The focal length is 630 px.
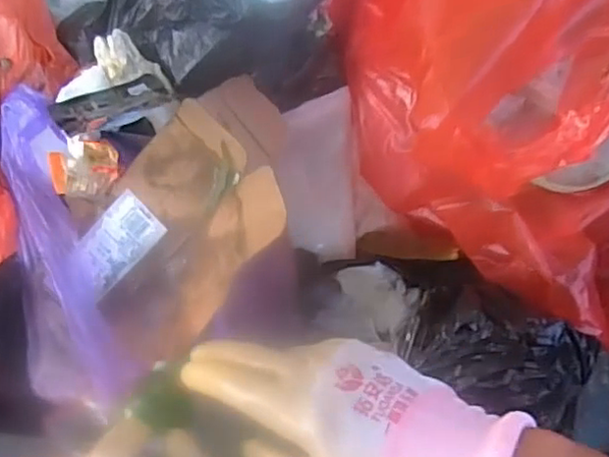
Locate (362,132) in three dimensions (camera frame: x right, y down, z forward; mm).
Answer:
(42, -78, 579)

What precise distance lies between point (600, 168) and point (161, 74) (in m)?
0.344

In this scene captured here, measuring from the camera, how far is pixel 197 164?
516 millimetres

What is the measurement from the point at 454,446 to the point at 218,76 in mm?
368

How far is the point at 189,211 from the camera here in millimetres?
521

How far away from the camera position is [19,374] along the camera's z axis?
561 millimetres

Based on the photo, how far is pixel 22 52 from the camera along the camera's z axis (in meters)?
0.569

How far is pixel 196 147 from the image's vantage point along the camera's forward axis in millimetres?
513

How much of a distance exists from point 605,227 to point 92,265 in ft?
1.309

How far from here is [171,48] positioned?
53.8 cm

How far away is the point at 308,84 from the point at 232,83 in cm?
8.1

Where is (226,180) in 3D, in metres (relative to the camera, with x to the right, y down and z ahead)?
(-0.065, -0.036, 0.499)

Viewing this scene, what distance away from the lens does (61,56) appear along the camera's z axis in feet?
1.930

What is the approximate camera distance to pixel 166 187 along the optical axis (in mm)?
519

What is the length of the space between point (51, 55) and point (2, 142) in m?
0.105

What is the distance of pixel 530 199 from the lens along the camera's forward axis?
511mm

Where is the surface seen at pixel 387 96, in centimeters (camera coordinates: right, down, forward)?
(6.1, -10.5, 57.4)
